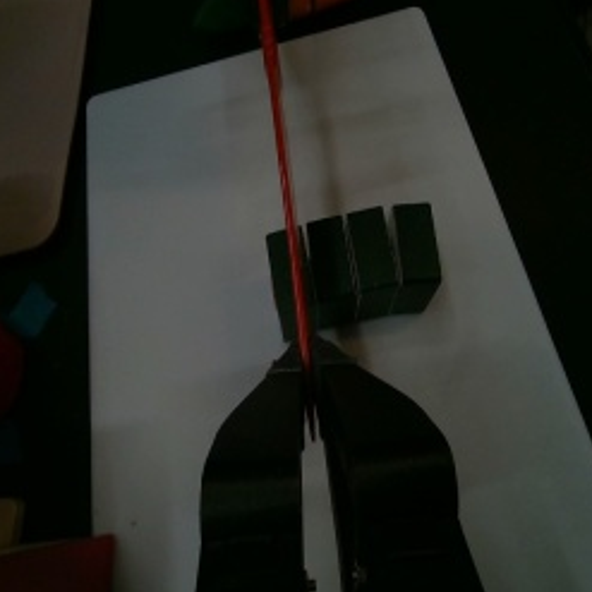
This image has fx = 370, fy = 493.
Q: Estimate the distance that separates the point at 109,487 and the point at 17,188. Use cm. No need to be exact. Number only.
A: 18
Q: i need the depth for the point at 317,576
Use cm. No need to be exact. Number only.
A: 17
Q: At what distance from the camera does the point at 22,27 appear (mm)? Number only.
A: 313
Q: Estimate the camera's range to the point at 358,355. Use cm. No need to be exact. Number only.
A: 20
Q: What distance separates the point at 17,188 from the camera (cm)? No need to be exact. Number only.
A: 26
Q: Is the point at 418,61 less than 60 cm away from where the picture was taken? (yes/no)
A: Yes
